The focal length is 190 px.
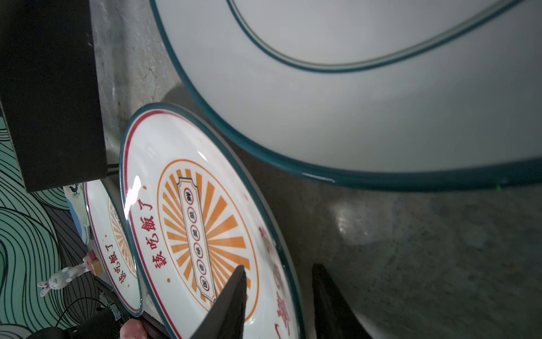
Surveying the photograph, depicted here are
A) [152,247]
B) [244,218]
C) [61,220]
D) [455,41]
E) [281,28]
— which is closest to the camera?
[455,41]

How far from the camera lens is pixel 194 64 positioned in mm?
85

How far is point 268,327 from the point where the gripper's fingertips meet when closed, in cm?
4.4

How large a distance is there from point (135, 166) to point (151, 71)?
7.5 cm

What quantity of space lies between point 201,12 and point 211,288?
0.17 meters

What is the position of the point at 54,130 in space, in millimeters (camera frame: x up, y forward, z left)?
(27, 150, 177)

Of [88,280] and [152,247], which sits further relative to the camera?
[88,280]

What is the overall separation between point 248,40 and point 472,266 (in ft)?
0.36

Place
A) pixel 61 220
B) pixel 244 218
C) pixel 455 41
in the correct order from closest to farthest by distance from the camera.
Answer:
1. pixel 455 41
2. pixel 244 218
3. pixel 61 220

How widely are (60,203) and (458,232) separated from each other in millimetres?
890

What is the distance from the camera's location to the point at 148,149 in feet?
0.48

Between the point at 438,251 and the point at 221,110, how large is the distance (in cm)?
9.3

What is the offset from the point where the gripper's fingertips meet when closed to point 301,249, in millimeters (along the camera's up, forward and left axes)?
(10, 5, -13)

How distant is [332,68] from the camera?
0.06 m

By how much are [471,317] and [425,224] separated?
31 mm

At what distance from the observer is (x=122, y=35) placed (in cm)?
16.8

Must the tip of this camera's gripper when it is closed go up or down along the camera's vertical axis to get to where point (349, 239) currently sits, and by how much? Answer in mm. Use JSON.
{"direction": "up", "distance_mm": 21}

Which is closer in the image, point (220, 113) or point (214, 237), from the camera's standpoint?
point (220, 113)

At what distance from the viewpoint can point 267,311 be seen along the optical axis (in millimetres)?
114

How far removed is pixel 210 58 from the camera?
84 mm

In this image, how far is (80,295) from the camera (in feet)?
1.88

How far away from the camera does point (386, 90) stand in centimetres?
5.7

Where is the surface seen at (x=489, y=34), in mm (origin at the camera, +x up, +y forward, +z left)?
(30, 46, -51)

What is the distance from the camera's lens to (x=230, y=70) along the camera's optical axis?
0.268ft

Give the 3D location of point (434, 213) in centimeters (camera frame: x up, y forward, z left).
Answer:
(-1.5, 6.3, -5.2)

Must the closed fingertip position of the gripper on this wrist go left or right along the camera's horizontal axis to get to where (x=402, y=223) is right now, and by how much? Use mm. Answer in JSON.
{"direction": "right", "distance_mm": 46}
